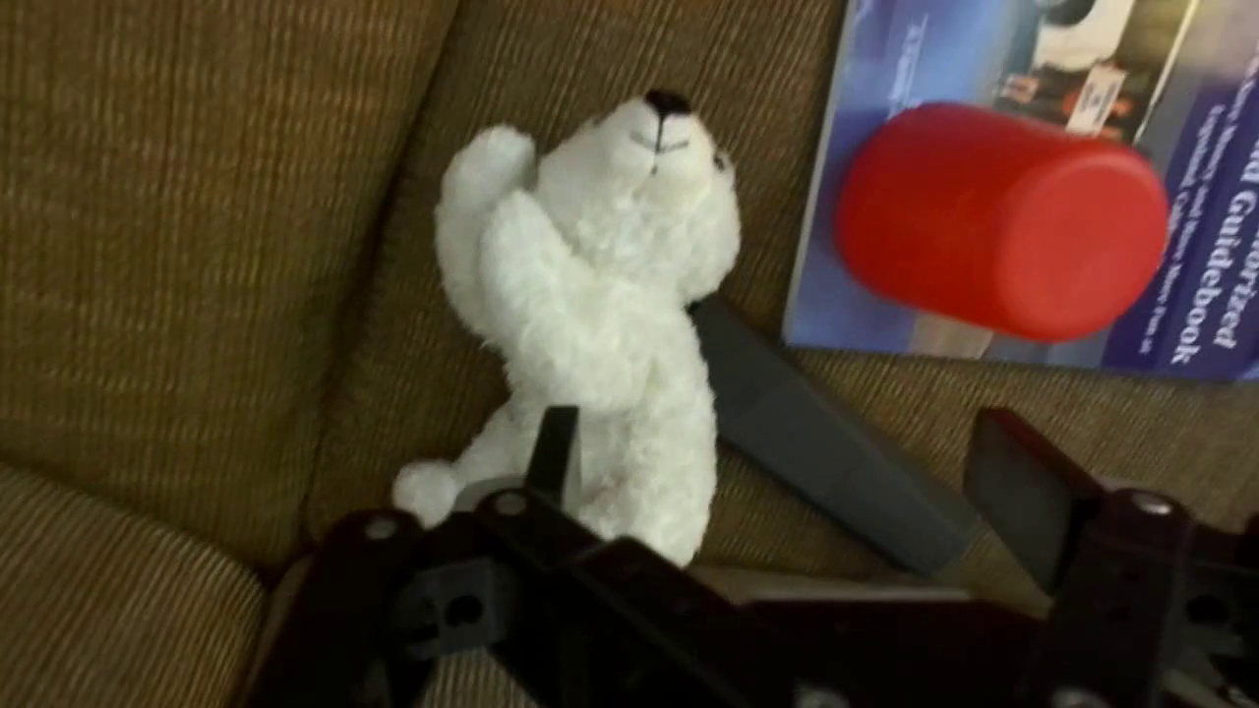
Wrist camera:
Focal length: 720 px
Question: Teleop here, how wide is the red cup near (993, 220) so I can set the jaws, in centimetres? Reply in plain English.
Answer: The red cup near (993, 220) measures 6.4 cm across.

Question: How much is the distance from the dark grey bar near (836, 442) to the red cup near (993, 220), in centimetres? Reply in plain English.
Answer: The straight-line distance between the dark grey bar near (836, 442) and the red cup near (993, 220) is 12.1 cm.

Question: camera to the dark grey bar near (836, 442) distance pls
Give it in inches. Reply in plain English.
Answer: The distance from the camera to the dark grey bar near (836, 442) is 11.6 in.

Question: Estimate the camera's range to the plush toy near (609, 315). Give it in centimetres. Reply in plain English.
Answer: The z-distance from the camera to the plush toy near (609, 315) is 21.6 cm.

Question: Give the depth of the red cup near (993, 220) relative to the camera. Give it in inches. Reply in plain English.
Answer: From the viewpoint of this photo, the red cup near (993, 220) is 7.9 in away.

